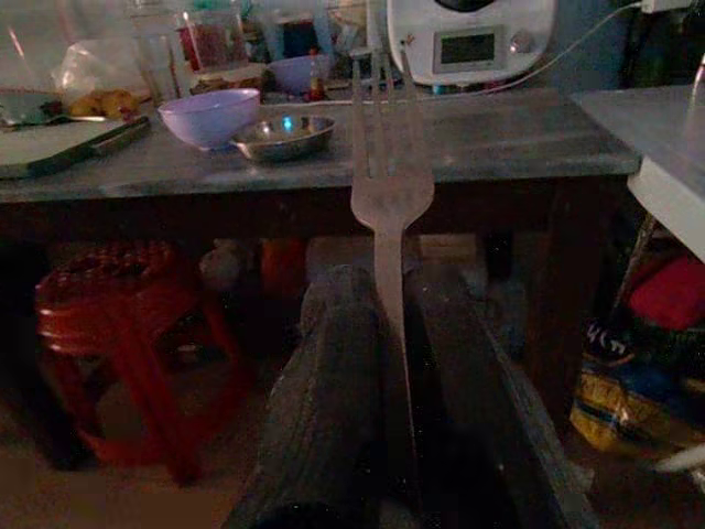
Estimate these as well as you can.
<question>Which is nearer to the camera, would you say: the long dark grey stone-topped table @ 496,131 or the slim silver metal fork @ 387,182?</question>
<answer>The slim silver metal fork</answer>
<question>Who's farther from the camera here, the spot at 552,94 or the spot at 158,54?</question>
<answer>The spot at 158,54</answer>
<question>quick q: the spot at 557,228 under 800 mm from the cam?</question>
<answer>Yes</answer>
<question>At what distance from the camera does the spot at 76,278 appear, in mm?</question>
<answer>About 826 mm</answer>
